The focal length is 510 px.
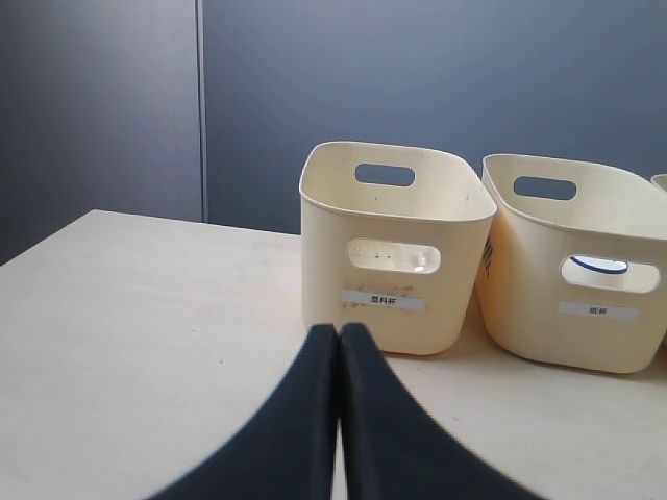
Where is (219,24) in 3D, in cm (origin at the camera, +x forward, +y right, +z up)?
(102.4, -22.3, 40.1)

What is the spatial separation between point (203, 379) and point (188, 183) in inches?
32.16

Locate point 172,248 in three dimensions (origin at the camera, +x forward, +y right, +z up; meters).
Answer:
(0.672, -0.209, -0.029)

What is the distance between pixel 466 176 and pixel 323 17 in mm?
532

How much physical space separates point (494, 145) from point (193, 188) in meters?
0.67

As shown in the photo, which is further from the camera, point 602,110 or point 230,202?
point 230,202

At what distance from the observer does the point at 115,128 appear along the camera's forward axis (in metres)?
1.17

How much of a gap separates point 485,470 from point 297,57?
101.5cm

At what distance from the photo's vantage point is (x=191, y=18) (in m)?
1.03

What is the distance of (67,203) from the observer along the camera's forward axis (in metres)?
1.28

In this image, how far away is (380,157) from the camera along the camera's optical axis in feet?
2.19

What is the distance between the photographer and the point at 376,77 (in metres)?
0.99

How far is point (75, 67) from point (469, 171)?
93.1 cm

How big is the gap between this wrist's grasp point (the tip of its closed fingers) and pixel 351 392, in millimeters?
32

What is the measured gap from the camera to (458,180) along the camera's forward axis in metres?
0.61

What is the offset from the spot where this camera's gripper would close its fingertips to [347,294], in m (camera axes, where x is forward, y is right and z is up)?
(0.336, 0.012, -0.028)

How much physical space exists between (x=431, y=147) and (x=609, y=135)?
0.32 meters

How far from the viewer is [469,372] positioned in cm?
48.2

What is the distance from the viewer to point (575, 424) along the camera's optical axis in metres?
0.43

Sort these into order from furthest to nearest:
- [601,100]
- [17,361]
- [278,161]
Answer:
[278,161] → [601,100] → [17,361]

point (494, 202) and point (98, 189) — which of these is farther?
point (98, 189)

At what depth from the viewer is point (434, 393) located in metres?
0.45

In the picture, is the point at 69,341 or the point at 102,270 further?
the point at 102,270

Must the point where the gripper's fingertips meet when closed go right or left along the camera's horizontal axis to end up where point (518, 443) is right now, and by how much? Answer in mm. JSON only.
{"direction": "right", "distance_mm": 144}

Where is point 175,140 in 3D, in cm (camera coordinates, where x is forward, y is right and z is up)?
(115.3, -35.1, 19.4)

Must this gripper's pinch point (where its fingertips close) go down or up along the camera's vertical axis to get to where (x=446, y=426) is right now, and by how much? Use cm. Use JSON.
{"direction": "down", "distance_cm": 12.9}

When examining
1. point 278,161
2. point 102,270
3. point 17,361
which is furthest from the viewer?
point 278,161
